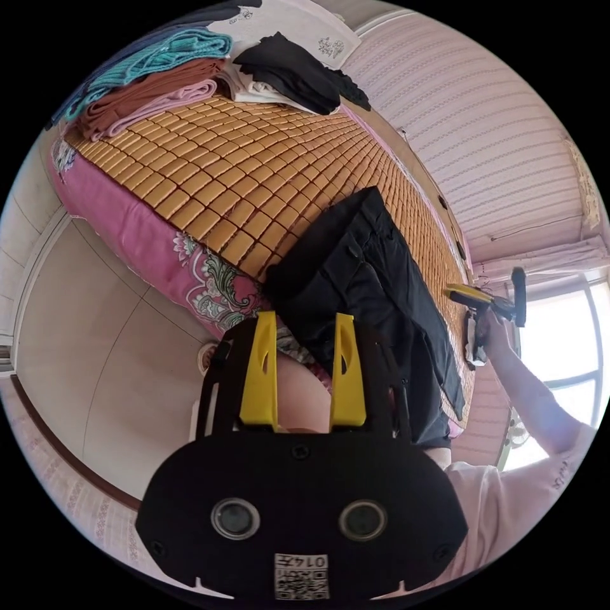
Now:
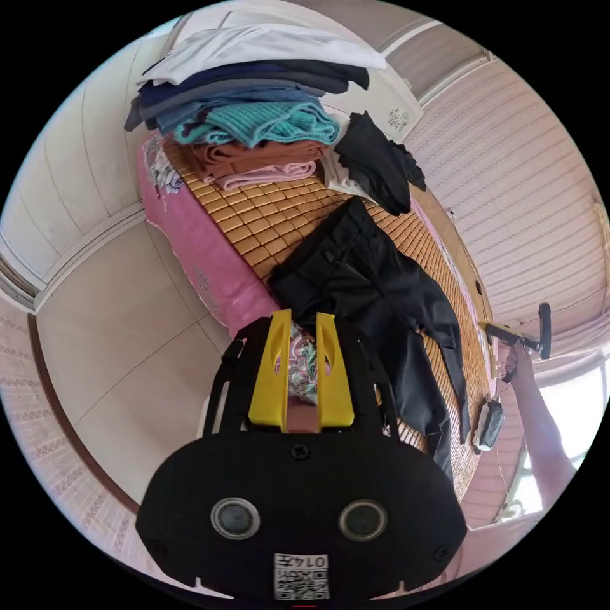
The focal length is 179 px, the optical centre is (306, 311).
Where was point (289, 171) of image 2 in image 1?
[184, 96]
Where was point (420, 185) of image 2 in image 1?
[363, 105]
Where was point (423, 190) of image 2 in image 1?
[367, 109]
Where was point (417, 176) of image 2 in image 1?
[359, 96]
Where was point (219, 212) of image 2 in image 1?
[104, 158]
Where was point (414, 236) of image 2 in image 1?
[357, 141]
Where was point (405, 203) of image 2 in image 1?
[333, 96]
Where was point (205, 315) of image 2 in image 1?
[148, 288]
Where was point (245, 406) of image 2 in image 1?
on the gripper
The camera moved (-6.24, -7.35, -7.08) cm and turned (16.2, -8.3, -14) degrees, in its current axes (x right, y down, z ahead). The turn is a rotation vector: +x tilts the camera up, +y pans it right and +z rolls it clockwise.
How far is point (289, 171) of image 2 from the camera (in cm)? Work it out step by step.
Same point in image 1: (184, 96)
Lens distortion: too large to triangulate
Depth by eye ≈ 32.3 cm
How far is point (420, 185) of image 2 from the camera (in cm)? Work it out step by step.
Same point in image 1: (363, 105)
Lens distortion: too large to triangulate
Depth by eye ≈ 99.5 cm
